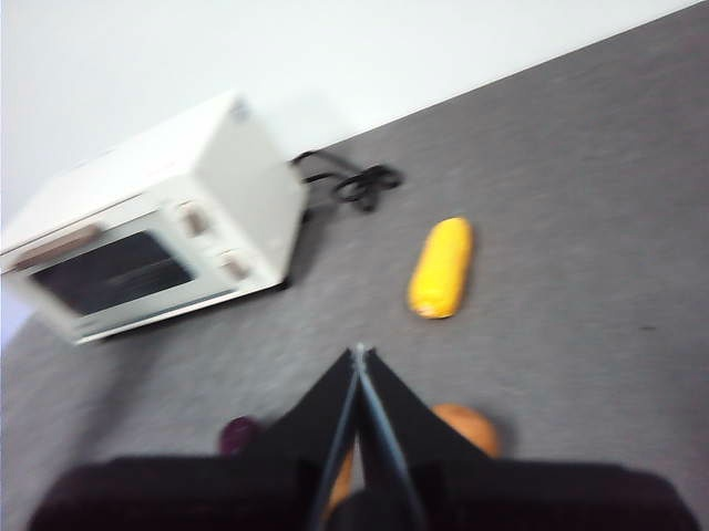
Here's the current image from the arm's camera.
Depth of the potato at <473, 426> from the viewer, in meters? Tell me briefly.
The range from the camera to the potato at <473, 426> is 0.345 meters.
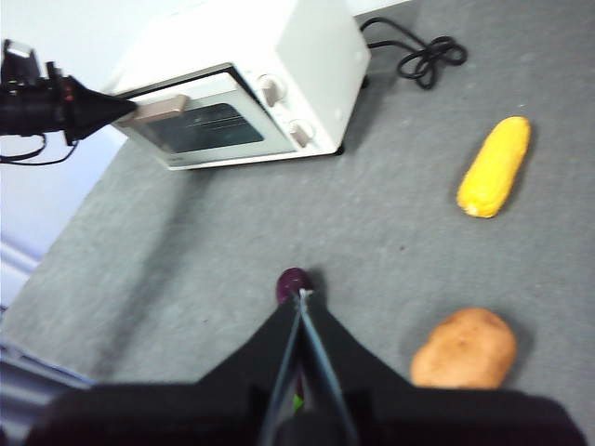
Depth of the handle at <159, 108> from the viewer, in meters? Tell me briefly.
The range from the camera to the handle at <159, 108> is 0.559 meters.
